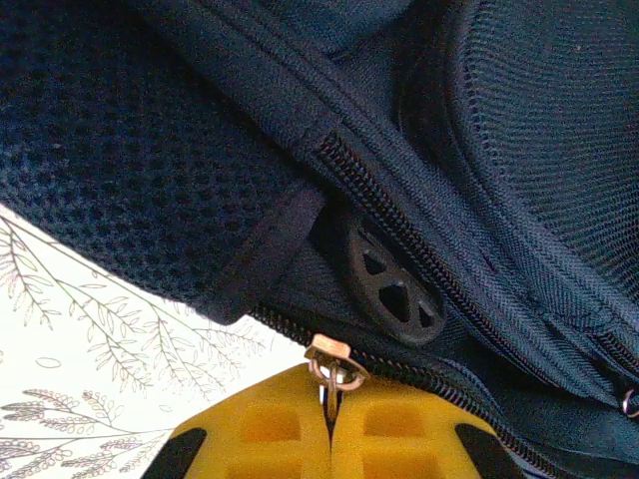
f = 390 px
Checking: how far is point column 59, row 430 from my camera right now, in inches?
Approx. 5.7 inches
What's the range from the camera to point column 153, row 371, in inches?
Approx. 6.2 inches
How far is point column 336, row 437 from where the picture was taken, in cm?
Approx. 6.2 centimetres
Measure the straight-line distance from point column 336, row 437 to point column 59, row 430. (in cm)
Approx. 13.8 centimetres
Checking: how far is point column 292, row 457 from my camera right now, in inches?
Approx. 2.3 inches
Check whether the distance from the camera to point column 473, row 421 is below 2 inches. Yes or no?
No
